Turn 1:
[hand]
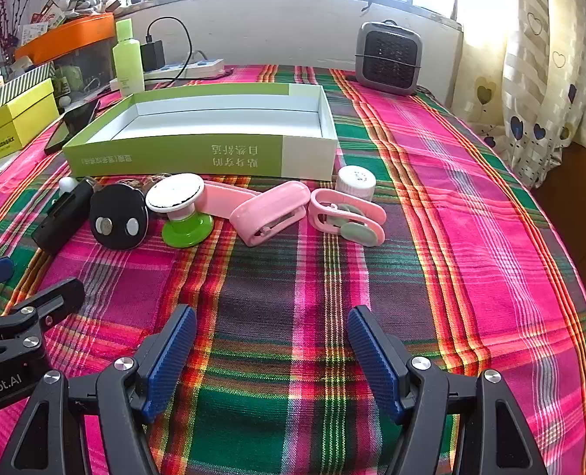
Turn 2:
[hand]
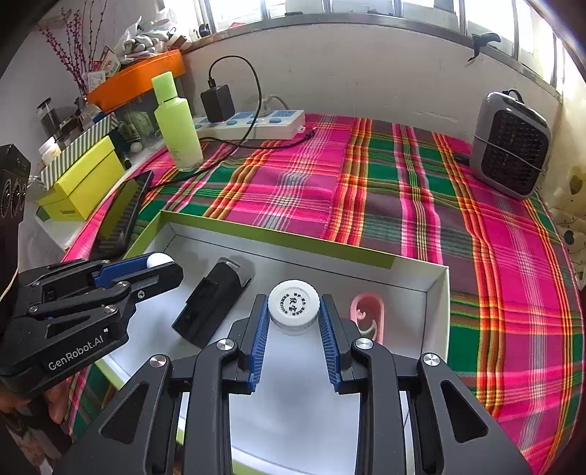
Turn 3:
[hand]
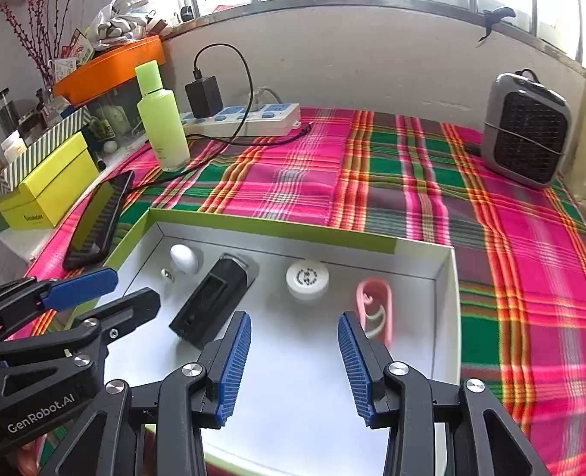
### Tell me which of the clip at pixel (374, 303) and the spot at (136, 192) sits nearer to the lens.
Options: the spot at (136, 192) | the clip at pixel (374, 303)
the clip at pixel (374, 303)

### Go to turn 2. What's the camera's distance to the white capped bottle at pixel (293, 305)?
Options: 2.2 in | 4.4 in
4.4 in

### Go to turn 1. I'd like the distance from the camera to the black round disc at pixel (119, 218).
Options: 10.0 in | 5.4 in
5.4 in

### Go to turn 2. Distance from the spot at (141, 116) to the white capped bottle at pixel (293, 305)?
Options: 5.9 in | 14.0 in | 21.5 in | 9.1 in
21.5 in

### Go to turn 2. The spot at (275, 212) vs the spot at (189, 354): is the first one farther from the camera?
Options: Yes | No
Yes

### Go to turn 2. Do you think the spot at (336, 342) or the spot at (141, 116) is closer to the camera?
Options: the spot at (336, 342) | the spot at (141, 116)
the spot at (336, 342)

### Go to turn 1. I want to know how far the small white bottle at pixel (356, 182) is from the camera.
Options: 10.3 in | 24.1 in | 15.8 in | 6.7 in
6.7 in

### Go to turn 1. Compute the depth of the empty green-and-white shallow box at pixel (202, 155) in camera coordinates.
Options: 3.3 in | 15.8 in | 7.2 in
7.2 in

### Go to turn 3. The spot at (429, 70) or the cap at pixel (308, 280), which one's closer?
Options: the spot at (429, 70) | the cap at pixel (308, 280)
the cap at pixel (308, 280)

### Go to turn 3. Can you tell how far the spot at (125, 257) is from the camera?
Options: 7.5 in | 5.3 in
7.5 in

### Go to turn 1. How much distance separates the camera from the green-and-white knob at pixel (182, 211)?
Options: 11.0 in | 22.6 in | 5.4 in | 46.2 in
5.4 in

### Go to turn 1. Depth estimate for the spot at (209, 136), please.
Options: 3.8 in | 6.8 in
6.8 in

